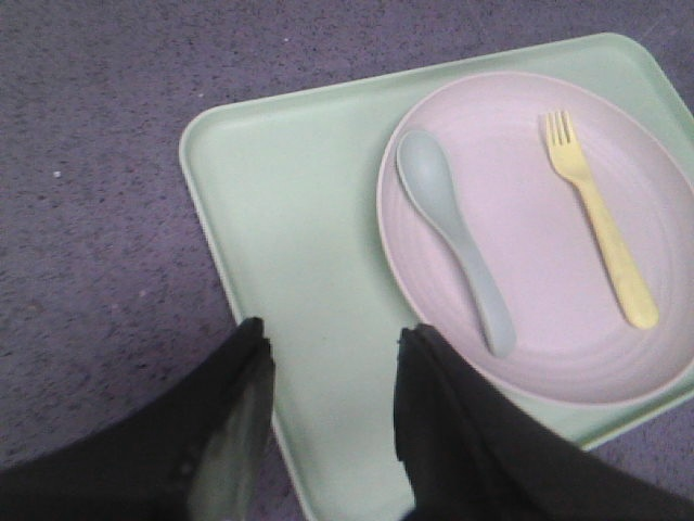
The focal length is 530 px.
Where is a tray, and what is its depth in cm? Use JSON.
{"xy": [280, 170], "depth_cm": 33.2}
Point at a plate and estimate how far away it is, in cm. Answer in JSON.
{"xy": [579, 355], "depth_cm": 32.2}
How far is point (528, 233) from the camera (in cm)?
34.9
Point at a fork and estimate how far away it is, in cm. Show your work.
Position in the image: (567, 157)
Opposite edges: (549, 114), (647, 328)
Apparent size = √((647 - 549)² + (328 - 114)²) = 235 px
Actual size ≈ 15.7 cm
Distance from the camera = focal length · actual size / apparent size = 530 · 15.7 / 235 = 35.4 cm
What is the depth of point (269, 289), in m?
0.30
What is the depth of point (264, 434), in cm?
11.1
